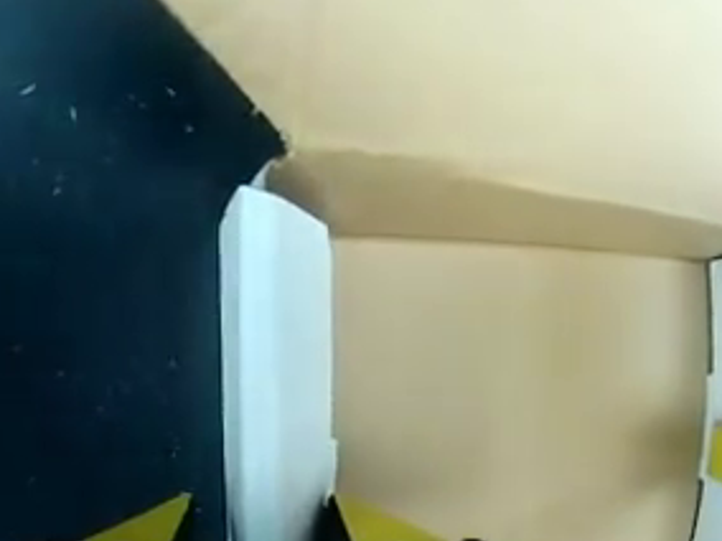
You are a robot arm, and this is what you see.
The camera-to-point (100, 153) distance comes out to 4.1 in.
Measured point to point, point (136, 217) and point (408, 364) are 2.8 in apart.
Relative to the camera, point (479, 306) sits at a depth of 5.4 in.
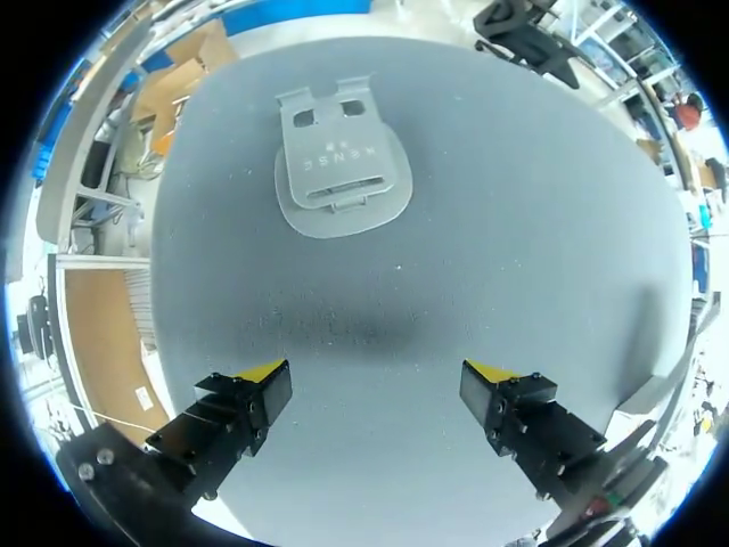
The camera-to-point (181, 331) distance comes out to 5.3 in.
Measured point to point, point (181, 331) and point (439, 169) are 8.6 in apart.
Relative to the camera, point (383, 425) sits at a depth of 5.7 in.
